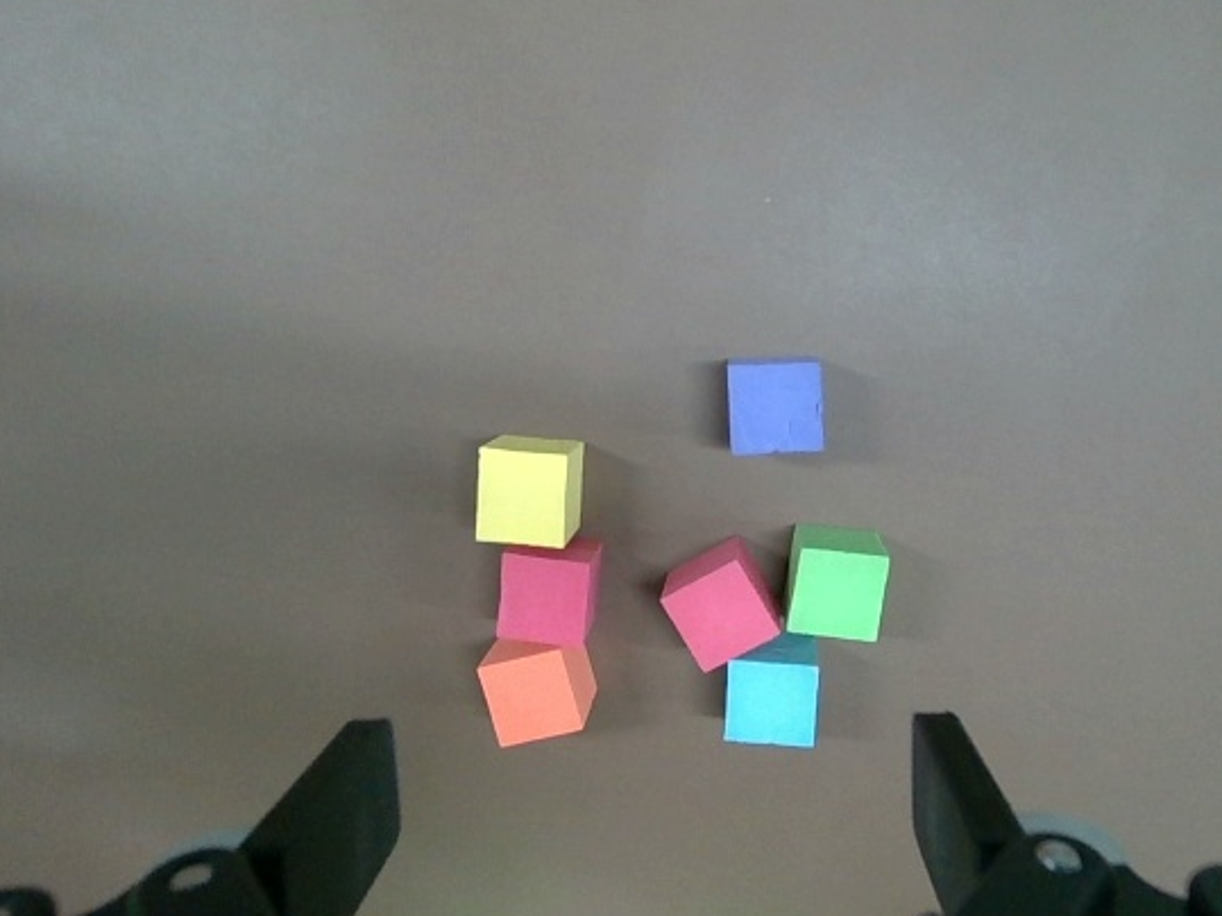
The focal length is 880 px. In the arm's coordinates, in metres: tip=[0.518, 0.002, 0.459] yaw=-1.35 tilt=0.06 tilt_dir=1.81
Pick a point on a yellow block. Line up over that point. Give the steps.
Yellow block: at (531, 477)
Spot straight below the gripper: (731, 426)
Gap right in the picture ≈ -0.130 m
Gap up in the picture ≈ -0.032 m
Picture right, in the arm's axes = (cos(yaw), sin(yaw)) = (cos(-1.35), sin(-1.35)) = (0.219, -0.976)
Picture up, in the arm's axes = (-sin(yaw), cos(yaw)) = (0.976, 0.219)
Move = gap right * picture right + gap up * picture up = -0.130 * (0.219, -0.976) + (-0.032) * (0.976, 0.219) = (-0.060, 0.120) m
Goal = tip + move = (0.518, 0.002) + (-0.060, 0.120) = (0.458, 0.122) m
Distance to move = sqrt((-0.060)^2 + 0.120^2) = 0.134 m
Lined up already (within 0.02 m)? 0.134 >= 0.02, so no
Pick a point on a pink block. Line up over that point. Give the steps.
Pink block: at (717, 597)
Spot straight below the gripper: (731, 426)
Gap right in the picture ≈ -0.010 m
Gap up in the picture ≈ -0.114 m
Picture right, in the arm's axes = (cos(yaw), sin(yaw)) = (cos(-1.35), sin(-1.35)) = (0.219, -0.976)
Picture up, in the arm's axes = (-sin(yaw), cos(yaw)) = (0.976, 0.219)
Move = gap right * picture right + gap up * picture up = -0.010 * (0.219, -0.976) + (-0.114) * (0.976, 0.219) = (-0.113, -0.015) m
Goal = tip + move = (0.518, 0.002) + (-0.113, -0.015) = (0.405, -0.013) m
Distance to move = sqrt((-0.113)^2 + (-0.015)^2) = 0.114 m
Lined up already (within 0.02 m)? 0.114 >= 0.02, so no
